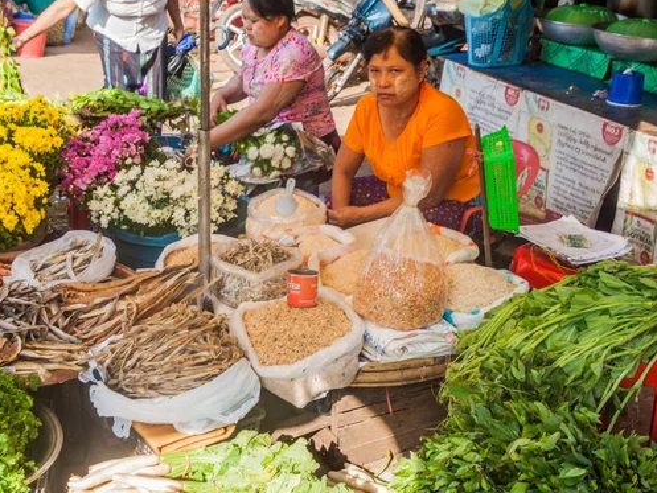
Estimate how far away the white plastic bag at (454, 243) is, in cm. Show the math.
Endpoints: (429, 224), (478, 255)
Real span ≈ 24.6 cm
Span in pixels = √((478 − 429)² + (255 − 224)²) = 58 px
Focal length ≈ 740 px
Depth = focal length × real span ÷ span in pixels = 740 × 24.6 ÷ 58 = 313.9 cm
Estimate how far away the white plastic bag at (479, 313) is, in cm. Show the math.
Endpoints: (449, 323), (518, 276)
Real span ≈ 31.0 cm
Span in pixels = √((518 − 449)² + (323 − 276)²) = 83 px
Depth = focal length × real span ÷ span in pixels = 740 × 31.0 ÷ 83 = 276.4 cm
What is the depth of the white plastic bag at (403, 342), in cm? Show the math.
Endpoints: (363, 342), (456, 339)
Real span ≈ 33.3 cm
Span in pixels = √((456 − 363)² + (342 − 339)²) = 93 px
Depth = focal length × real span ÷ span in pixels = 740 × 33.3 ÷ 93 = 265.0 cm
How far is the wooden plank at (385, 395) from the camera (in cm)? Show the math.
Endpoints: (332, 403), (437, 395)
Real span ≈ 39.0 cm
Span in pixels = √((437 − 332)² + (403 − 395)²) = 105 px
Depth = focal length × real span ÷ span in pixels = 740 × 39.0 ÷ 105 = 274.9 cm
